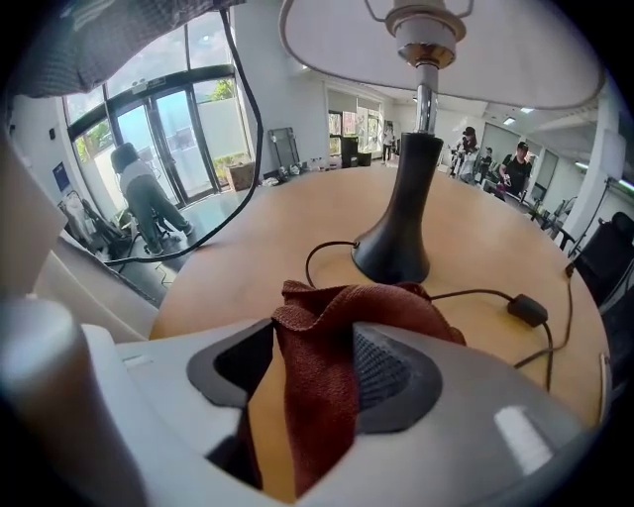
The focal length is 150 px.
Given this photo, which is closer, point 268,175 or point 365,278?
point 365,278

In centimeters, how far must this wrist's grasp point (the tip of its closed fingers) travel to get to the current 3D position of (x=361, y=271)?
7.5

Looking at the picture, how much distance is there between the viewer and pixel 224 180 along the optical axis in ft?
9.470

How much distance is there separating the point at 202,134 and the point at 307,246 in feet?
12.007

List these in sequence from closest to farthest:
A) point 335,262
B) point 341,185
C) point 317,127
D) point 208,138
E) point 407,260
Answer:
point 407,260
point 335,262
point 341,185
point 208,138
point 317,127

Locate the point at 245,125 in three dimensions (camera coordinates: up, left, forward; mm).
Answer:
(2584, 1450, 2404)

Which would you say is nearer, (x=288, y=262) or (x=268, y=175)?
(x=288, y=262)

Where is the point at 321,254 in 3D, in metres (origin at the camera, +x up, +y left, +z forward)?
(-0.007, -0.008, 0.172)

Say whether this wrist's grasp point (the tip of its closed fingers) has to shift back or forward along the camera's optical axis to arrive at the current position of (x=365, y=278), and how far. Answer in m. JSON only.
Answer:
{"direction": "forward", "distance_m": 0.035}

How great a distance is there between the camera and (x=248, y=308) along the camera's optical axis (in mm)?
125

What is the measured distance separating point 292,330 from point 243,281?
102 millimetres

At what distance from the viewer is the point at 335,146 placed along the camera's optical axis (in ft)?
13.717

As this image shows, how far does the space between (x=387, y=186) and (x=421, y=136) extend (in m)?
0.291

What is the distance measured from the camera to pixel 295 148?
3195 millimetres

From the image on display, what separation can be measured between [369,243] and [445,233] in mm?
150

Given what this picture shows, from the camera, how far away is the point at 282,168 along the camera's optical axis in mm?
3092

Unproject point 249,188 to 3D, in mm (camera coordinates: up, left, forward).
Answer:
(1274, 1384, 2870)

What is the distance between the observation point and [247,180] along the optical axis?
2795 mm

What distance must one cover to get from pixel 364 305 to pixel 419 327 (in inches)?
1.50

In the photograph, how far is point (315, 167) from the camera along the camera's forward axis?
3.718 meters

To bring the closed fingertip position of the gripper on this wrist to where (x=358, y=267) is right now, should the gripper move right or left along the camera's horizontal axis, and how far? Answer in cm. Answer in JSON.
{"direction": "right", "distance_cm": 5.3}

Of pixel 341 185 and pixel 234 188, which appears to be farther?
pixel 234 188

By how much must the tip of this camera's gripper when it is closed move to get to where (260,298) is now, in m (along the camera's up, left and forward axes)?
(0.006, 0.045, 0.027)

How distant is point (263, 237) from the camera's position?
21.1 centimetres

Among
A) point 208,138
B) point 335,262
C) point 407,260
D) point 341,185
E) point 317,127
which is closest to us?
point 407,260

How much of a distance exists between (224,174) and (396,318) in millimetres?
3829

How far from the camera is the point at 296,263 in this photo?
0.539 feet
